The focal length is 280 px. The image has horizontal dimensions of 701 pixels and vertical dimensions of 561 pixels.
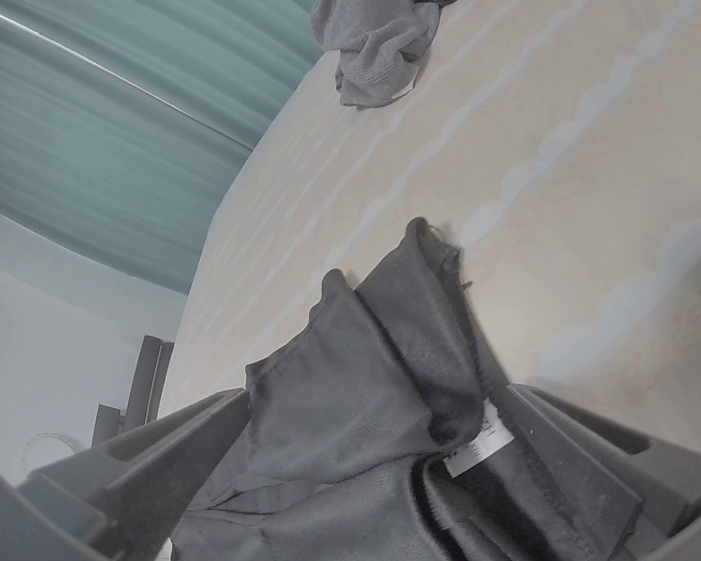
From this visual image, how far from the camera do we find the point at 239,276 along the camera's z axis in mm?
442

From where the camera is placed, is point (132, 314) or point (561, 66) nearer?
point (561, 66)

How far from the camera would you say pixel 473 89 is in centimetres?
16.3

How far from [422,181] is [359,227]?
0.063 metres

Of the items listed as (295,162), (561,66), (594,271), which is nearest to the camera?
(594,271)

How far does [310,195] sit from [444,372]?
0.265 meters

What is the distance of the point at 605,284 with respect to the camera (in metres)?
0.078

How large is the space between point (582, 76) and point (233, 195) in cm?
104.4

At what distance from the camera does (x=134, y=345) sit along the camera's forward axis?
6.592 ft

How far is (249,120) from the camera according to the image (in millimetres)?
1327

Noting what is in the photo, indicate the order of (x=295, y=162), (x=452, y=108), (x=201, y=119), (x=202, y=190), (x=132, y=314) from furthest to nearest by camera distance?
(x=132, y=314) > (x=202, y=190) > (x=201, y=119) > (x=295, y=162) > (x=452, y=108)

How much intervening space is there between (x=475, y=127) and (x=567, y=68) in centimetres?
6.8

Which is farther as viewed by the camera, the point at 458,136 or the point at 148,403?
the point at 148,403

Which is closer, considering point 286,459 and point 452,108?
point 286,459

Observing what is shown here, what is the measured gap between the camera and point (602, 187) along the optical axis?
8.4cm

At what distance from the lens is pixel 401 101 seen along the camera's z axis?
23.7 cm

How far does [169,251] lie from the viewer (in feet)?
6.511

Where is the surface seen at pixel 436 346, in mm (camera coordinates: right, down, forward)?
(37, 29, 117)

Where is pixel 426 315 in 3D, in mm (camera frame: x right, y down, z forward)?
(34, 16, 122)

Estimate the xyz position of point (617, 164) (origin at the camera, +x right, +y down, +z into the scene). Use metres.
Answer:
(0.111, -0.046, 0.080)

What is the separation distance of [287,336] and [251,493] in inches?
5.40

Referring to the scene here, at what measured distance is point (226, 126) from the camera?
133.3cm

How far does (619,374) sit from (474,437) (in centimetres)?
5.7
